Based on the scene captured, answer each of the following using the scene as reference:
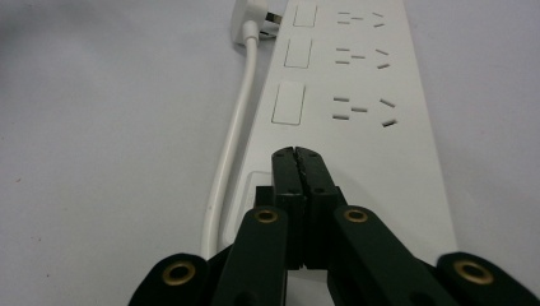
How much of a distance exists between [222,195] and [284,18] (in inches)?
5.24

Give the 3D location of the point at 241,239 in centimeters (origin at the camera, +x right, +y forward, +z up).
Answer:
(-0.6, 6.2, -1.9)

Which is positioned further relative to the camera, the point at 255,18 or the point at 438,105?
the point at 255,18

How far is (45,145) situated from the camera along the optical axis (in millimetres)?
163

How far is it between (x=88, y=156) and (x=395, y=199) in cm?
16.2

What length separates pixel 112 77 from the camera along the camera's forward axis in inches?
7.88

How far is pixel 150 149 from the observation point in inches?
6.26

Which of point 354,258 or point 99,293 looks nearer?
point 354,258

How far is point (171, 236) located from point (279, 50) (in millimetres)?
122

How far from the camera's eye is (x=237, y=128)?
0.149 m

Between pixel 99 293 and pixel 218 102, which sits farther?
pixel 218 102

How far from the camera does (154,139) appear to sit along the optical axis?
0.164 metres

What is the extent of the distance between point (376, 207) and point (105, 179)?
0.137 meters

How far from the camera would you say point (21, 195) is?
0.472 feet

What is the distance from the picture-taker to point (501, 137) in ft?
0.511

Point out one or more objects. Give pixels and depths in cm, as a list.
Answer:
- power strip [355,115]: 13.6 cm

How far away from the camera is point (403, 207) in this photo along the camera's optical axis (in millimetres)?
108

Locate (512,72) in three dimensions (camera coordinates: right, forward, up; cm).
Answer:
(16.6, 18.8, 5.5)
